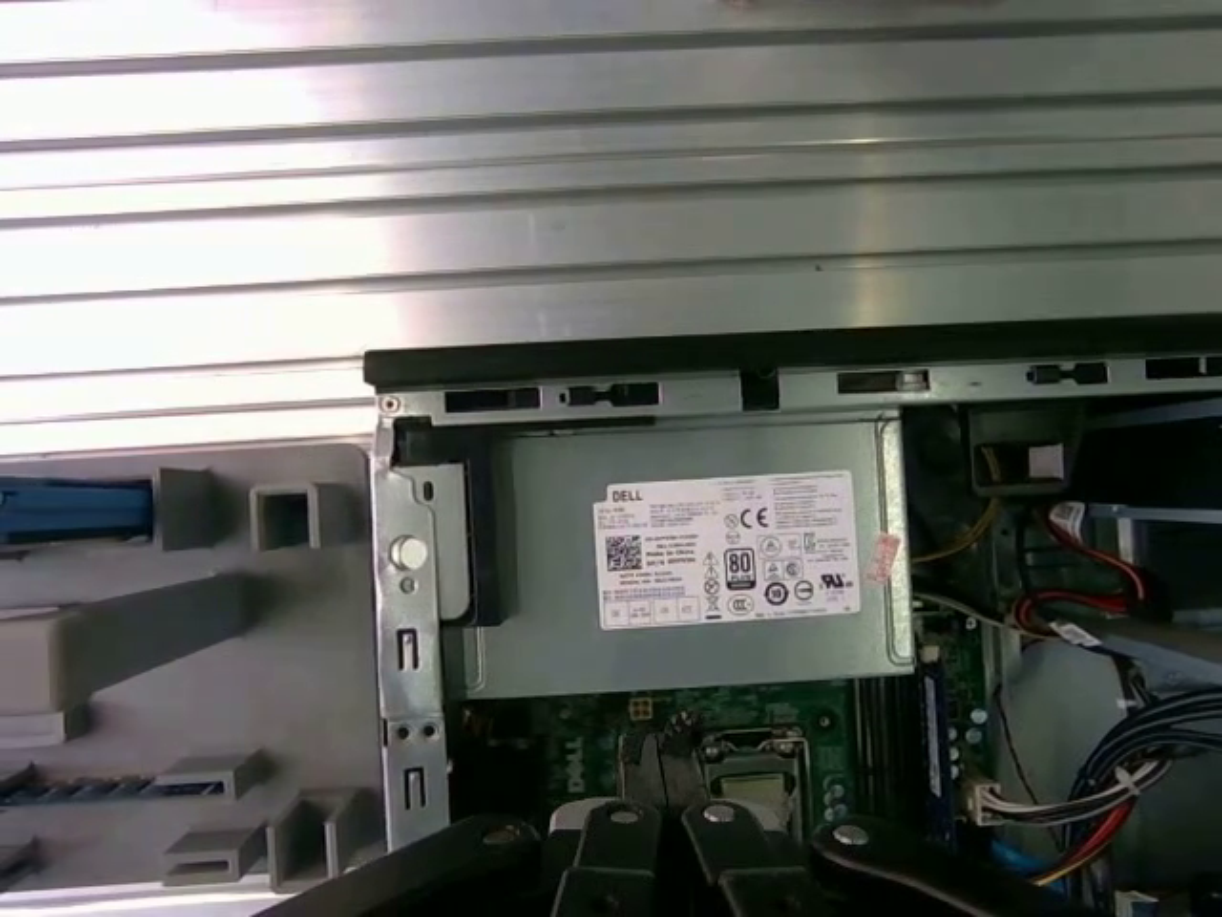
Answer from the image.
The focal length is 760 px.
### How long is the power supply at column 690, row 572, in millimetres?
115

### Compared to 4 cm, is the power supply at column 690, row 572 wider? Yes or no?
Yes.

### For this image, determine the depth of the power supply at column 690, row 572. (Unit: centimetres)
22.2

